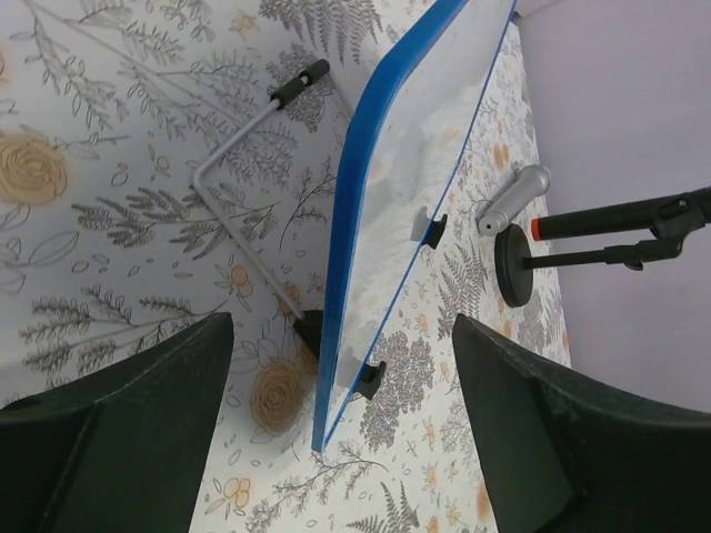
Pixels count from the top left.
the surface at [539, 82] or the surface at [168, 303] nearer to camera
the surface at [168, 303]
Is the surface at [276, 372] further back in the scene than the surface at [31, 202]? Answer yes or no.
yes
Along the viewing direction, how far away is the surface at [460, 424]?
428 millimeters
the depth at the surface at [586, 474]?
67 millimeters
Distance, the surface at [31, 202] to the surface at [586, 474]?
190 millimeters
